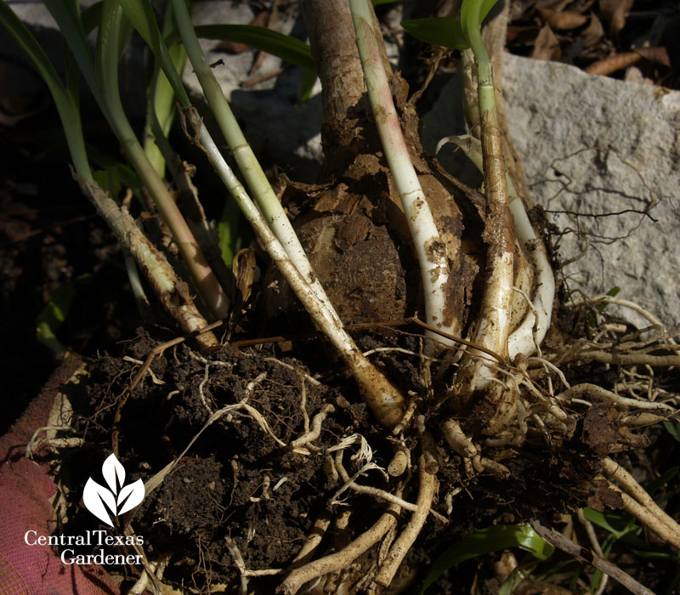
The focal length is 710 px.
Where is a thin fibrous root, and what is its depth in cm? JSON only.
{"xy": [416, 517], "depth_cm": 25.7}
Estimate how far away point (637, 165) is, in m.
0.358
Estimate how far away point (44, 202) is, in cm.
45.4
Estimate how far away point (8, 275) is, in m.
0.424
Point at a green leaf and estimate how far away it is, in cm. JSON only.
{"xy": [257, 42], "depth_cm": 35.3}
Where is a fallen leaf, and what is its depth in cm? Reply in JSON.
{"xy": [629, 60], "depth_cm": 41.6}
